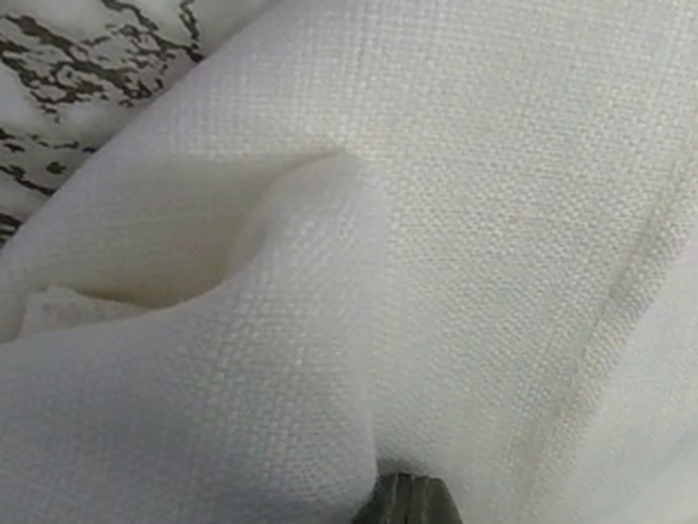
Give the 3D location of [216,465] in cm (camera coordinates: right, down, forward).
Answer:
(-1.6, 2.5, 10.8)

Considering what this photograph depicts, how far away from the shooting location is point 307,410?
0.110 metres

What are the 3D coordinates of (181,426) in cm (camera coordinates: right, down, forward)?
(-1.9, 1.9, 10.5)

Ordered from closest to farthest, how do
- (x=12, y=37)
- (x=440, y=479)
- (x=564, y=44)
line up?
(x=12, y=37), (x=564, y=44), (x=440, y=479)

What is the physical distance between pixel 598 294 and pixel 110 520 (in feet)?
0.268

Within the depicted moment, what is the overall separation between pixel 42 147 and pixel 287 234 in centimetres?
2.7

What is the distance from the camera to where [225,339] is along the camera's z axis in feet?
0.336

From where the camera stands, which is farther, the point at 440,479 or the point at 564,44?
the point at 440,479

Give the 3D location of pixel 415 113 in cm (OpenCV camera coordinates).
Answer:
(0.8, -1.8, 11.5)

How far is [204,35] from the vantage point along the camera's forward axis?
0.106m

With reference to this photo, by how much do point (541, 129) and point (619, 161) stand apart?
0.053 feet

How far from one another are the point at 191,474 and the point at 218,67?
0.047 m

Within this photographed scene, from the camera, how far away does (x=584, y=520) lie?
17.3 cm

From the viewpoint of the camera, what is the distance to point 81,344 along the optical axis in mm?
100

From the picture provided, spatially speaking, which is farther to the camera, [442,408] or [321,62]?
[442,408]

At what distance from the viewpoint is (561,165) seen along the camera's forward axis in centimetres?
12.9

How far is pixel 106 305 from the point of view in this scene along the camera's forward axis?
106mm

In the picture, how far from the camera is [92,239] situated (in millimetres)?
103

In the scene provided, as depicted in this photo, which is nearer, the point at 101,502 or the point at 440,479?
the point at 101,502

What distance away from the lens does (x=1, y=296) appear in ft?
0.334

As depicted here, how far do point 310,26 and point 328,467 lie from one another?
0.054 m

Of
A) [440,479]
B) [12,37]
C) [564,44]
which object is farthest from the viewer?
[440,479]
